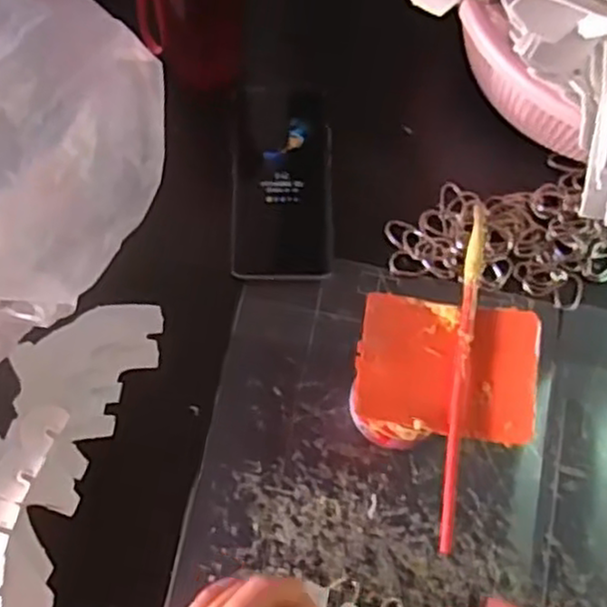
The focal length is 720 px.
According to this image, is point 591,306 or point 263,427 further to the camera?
point 591,306

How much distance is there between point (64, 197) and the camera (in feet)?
1.47

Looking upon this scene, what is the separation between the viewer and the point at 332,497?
0.48m

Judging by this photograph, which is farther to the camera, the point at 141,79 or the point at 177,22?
the point at 177,22

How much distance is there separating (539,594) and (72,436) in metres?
0.32

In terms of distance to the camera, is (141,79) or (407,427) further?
(141,79)

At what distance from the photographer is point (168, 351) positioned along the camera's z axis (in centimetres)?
50.6

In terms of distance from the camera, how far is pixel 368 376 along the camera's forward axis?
43.4cm

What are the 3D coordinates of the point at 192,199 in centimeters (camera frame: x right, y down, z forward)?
(-8.5, -7.8, 54.5)

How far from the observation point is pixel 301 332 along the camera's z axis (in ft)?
1.71

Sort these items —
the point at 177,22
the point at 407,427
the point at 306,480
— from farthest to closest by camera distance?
1. the point at 177,22
2. the point at 306,480
3. the point at 407,427

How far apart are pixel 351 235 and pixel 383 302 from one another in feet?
0.51

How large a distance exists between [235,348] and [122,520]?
140 mm

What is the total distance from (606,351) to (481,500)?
0.14 meters

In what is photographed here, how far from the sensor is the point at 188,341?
1.672 feet

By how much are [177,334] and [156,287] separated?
4.0 cm

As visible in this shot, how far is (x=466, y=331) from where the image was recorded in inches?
17.41

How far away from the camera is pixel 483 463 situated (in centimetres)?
49.5

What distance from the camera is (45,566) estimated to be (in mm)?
448

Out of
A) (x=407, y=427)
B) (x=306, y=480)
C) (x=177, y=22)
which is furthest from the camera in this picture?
(x=177, y=22)

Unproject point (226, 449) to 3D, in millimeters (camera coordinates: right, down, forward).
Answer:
(-53, 98, 479)

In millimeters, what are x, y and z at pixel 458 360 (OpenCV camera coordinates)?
(90, 34, 438)

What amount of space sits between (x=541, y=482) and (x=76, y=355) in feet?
1.06
